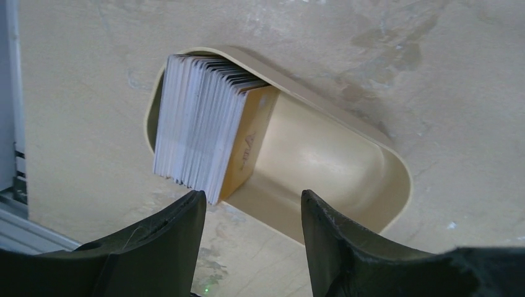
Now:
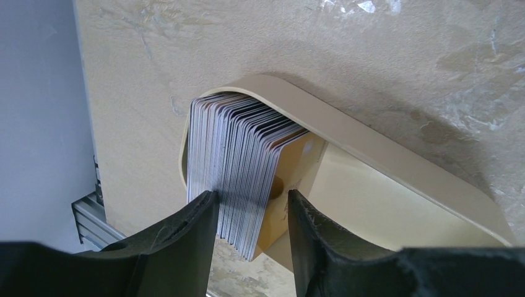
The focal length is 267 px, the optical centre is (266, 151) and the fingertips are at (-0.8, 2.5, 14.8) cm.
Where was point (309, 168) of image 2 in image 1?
[262, 123]
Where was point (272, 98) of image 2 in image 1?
[236, 57]
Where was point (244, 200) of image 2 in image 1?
[212, 144]
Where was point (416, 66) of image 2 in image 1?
[337, 43]
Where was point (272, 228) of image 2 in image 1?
[233, 176]
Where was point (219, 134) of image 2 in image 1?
[194, 83]
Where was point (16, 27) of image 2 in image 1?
out of view
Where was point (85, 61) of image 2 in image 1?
[20, 29]
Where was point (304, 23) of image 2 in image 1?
[256, 6]
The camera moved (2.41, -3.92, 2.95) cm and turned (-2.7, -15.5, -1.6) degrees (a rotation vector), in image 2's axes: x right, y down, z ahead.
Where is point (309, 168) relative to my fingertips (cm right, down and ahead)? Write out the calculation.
In image 1: (262, 123)
Lens distortion: small
Without the rotation = (262, 123) rotated by (2.7, 15.5, 1.6) degrees = (337, 110)
Disparity in y = 110 - 168 = -58 px
Pixels from centre = 110 - 151 = -41 px
Depth = (focal length × move down - pixels from centre × move ahead) / disparity = (267 × (-3.92) - (-41) × 2.95) / (-58) = (-1046.64 - (-120.95)) / (-58) = -925.69 / (-58) = 16.0 cm
Right of the camera = (x - centre x) × depth / focal length = (309 - 266) × 16.0 / 267 = 2.6 cm
Down from the camera = (y - centre y) × depth / focal length = (168 - 151) × 16.0 / 267 = 1.0 cm
Offset = (right, down, depth) - fingertips = (2.6, 1.0, 16.0) - (-0.8, 2.5, 14.8) = (3.4, -1.5, 1.2) cm
Between the fingers? no
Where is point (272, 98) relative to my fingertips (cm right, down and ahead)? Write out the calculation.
In image 1: (236, 57)
Lens distortion: small
Without the rotation = (236, 57) rotated by (2.7, 15.5, 1.6) degrees = (312, 42)
Disparity in y = 42 - 98 = -56 px
Pixels from centre = 42 - 151 = -109 px
Depth = (focal length × move down - pixels from centre × move ahead) / disparity = (267 × (-3.92) - (-109) × 2.95) / (-56) = (-1046.64 - (-321.55)) / (-56) = -725.09 / (-56) = 12.9 cm
Right of the camera = (x - centre x) × depth / focal length = (272 - 266) × 12.9 / 267 = 0.3 cm
Down from the camera = (y - centre y) × depth / focal length = (98 - 151) × 12.9 / 267 = -2.6 cm
Offset = (right, down, depth) - fingertips = (0.3, -2.6, 12.9) - (-0.8, 2.5, 14.8) = (1.1, -5.1, -1.9) cm
Between the fingers? no
